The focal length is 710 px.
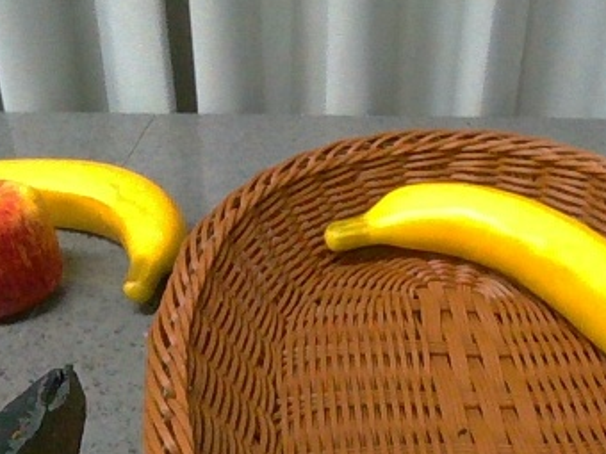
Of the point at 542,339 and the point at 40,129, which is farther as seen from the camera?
the point at 40,129

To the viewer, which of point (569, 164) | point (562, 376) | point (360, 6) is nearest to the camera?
point (562, 376)

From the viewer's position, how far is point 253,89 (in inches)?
25.11

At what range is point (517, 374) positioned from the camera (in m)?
0.318

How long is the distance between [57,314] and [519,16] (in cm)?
44.9

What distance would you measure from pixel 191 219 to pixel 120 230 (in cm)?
7.0

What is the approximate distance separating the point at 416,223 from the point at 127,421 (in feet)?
0.574

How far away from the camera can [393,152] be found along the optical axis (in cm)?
39.8

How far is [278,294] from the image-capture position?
35.4 centimetres

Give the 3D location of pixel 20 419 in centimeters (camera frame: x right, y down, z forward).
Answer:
(-3.5, 2.4, 8.6)

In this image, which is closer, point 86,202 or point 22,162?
point 86,202

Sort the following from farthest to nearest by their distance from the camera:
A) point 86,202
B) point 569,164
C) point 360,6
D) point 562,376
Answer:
point 360,6 > point 86,202 > point 569,164 > point 562,376

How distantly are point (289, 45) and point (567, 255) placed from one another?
36.7 centimetres

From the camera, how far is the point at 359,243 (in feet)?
1.238

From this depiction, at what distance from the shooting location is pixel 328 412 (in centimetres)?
29.7

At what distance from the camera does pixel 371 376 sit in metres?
0.316

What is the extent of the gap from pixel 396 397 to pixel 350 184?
13.2cm

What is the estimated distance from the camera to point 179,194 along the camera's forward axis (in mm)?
493

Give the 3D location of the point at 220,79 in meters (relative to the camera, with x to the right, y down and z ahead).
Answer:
(-0.073, -0.129, 0.619)

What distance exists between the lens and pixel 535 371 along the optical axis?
0.320 meters

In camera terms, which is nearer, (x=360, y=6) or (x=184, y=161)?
(x=184, y=161)

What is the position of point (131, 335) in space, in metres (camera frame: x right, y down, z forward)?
(-0.087, 0.055, 0.356)

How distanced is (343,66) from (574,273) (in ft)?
1.109
